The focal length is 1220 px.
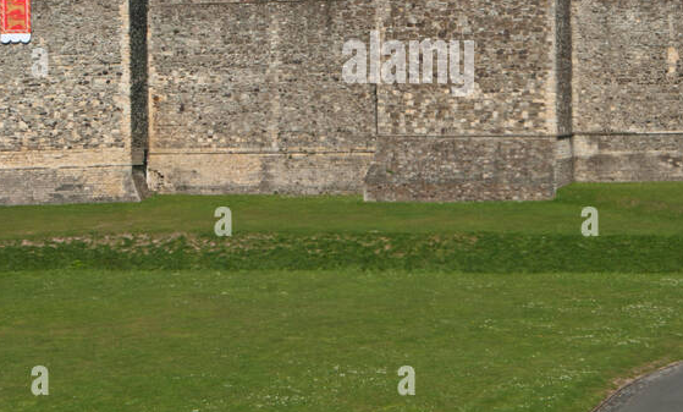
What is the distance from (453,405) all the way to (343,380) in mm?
2574

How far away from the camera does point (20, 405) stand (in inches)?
811

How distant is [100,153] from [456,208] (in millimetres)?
13936

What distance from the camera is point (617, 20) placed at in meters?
44.9

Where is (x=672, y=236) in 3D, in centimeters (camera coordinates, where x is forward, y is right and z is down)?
(3511, 960, 89)

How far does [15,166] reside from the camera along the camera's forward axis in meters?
46.0

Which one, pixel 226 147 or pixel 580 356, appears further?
pixel 226 147

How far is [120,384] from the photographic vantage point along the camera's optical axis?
860 inches

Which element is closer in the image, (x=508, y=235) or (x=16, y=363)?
(x=16, y=363)

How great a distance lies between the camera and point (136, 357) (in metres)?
24.3

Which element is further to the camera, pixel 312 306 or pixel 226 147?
pixel 226 147

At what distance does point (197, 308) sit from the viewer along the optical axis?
29.5 meters

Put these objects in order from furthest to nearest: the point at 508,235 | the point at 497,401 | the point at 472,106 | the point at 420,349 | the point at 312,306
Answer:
1. the point at 472,106
2. the point at 508,235
3. the point at 312,306
4. the point at 420,349
5. the point at 497,401

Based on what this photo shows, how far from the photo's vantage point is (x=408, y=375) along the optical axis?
21030 millimetres

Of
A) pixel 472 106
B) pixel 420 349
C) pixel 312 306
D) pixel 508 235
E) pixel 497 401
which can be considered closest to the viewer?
pixel 497 401

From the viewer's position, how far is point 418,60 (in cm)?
4338

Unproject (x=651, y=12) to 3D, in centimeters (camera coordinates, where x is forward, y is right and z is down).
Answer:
(4461, 1156, -717)

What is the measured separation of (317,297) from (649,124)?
64.6 ft

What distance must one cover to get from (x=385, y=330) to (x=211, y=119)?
75.3 feet

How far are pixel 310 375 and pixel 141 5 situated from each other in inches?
1095

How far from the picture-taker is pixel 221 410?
19585 millimetres

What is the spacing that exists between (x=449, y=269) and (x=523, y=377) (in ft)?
42.4

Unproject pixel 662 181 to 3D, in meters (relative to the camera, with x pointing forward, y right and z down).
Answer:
(44.71, 11.90, -0.89)
